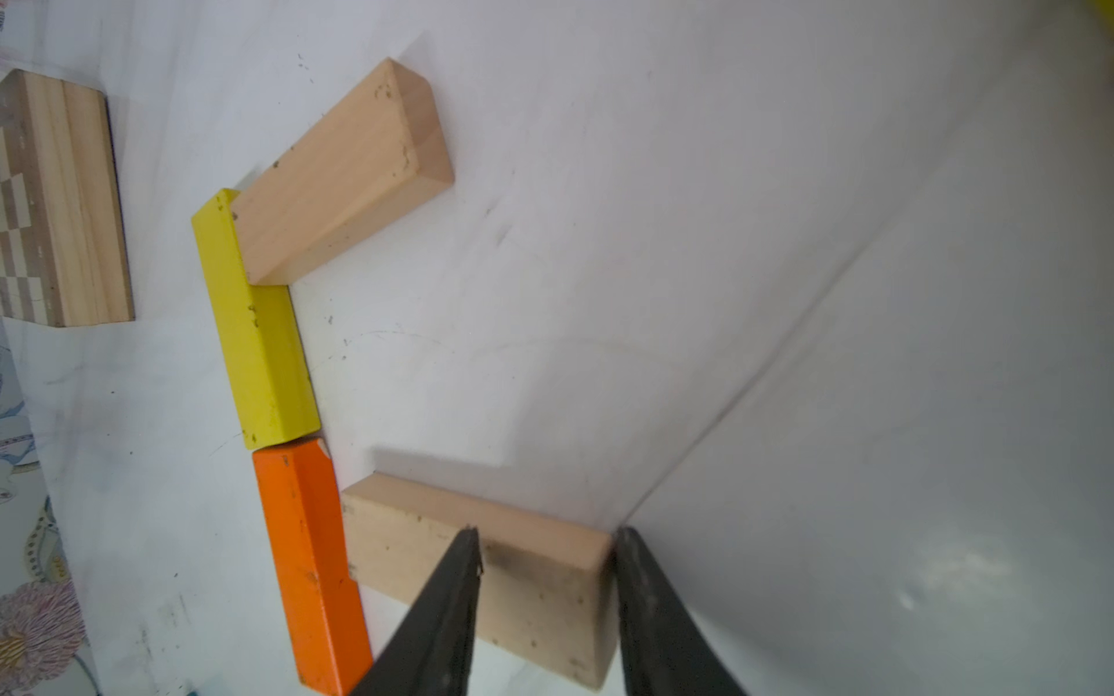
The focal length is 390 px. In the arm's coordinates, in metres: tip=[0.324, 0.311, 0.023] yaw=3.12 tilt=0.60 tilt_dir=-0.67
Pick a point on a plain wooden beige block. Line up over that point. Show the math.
Plain wooden beige block: at (369, 165)
Going straight down, the gripper lands at: (546, 556)
Offset right in the picture ≈ -0.051 m
Offset up in the picture ≈ 0.091 m
Picture right, in the arm's axes = (cos(yaw), sin(yaw)) = (cos(3.12), sin(3.12)) = (-1.000, 0.022)
Picture up, in the arm's axes = (-sin(yaw), cos(yaw)) = (-0.022, -1.000)
Move = offset right × picture right + offset up × picture up = -0.051 × (-1.000, 0.022) + 0.091 × (-0.022, -1.000) = (0.049, -0.092) m
New position = tip + move = (0.324, 0.311) + (0.049, -0.092) = (0.373, 0.219) m
Length of the move = √(0.049² + (-0.092)²) = 0.104 m
Lined up before moving (within 0.02 m)? 0.104 ≥ 0.02, so no
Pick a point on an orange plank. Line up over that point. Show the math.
Orange plank: at (299, 496)
Going straight down, the gripper lands at: (546, 556)
Offset right in the picture ≈ -0.096 m
Offset up in the picture ≈ -0.008 m, ignoring height (the point only appears above the landing spot because of the viewpoint)
Picture right, in the arm's axes = (cos(yaw), sin(yaw)) = (cos(3.12), sin(3.12)) = (-1.000, 0.022)
Picture up, in the arm's axes = (-sin(yaw), cos(yaw)) = (-0.022, -1.000)
Move = offset right × picture right + offset up × picture up = -0.096 × (-1.000, 0.022) + (-0.008) × (-0.022, -1.000) = (0.096, 0.006) m
New position = tip + move = (0.324, 0.311) + (0.096, 0.006) = (0.420, 0.317) m
Length of the move = √(0.096² + 0.006²) = 0.096 m
Lined up before moving (within 0.02 m)? 0.096 ≥ 0.02, so no
